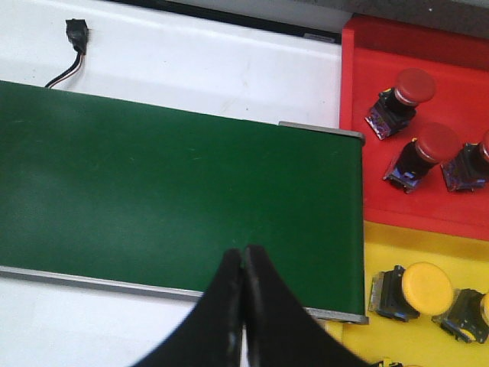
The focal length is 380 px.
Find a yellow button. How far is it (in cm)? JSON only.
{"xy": [426, 286], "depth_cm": 27.8}
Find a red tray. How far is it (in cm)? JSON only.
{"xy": [380, 47], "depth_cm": 46.3}
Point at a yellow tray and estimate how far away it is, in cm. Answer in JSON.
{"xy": [416, 342], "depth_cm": 33.4}
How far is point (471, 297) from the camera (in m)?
0.31
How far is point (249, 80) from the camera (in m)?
0.44
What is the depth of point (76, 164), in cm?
29.9
